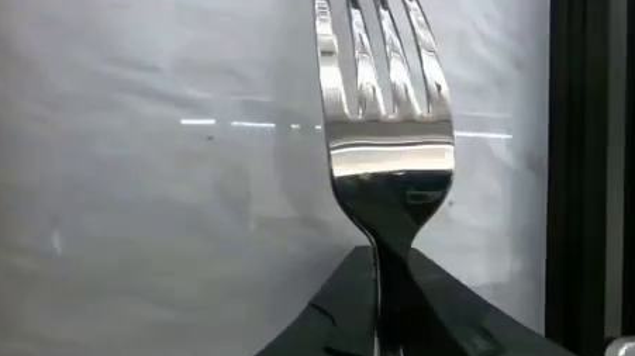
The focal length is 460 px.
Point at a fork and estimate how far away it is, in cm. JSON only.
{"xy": [390, 142], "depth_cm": 9.8}
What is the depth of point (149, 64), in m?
0.104
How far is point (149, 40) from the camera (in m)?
0.103
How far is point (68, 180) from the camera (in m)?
0.098
